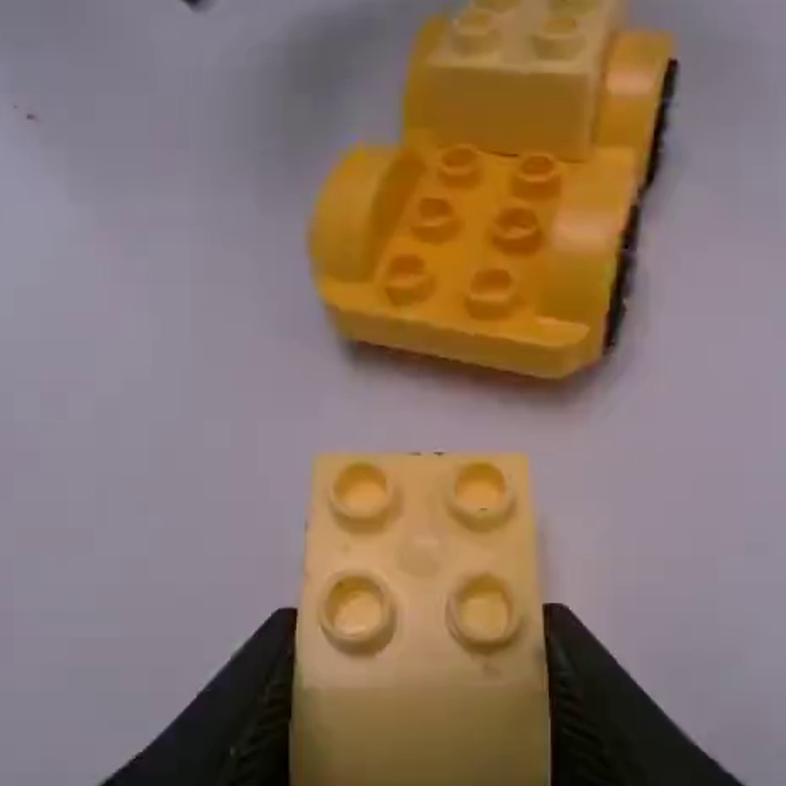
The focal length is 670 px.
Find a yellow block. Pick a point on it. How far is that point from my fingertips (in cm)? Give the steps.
Where the fingertips would meet: at (427, 644), depth ~ 9.5 cm
Yellow block: at (422, 671), depth ~ 8.1 cm
Ahead = object depth - fingertip depth = 8.1 - 9.5 = -1.4 cm
Right of the fingertips ~ -0.1 cm
Down from the fingertips ~ -0.2 cm
Straight-line distance = sqrt(ahead**2 + right**2 + down**2) = sqrt((-1.4)**2 + (-0.1)**2 + (-0.2)**2) = 1.4 cm
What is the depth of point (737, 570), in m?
0.106
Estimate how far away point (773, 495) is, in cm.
11.2
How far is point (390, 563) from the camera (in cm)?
8.8
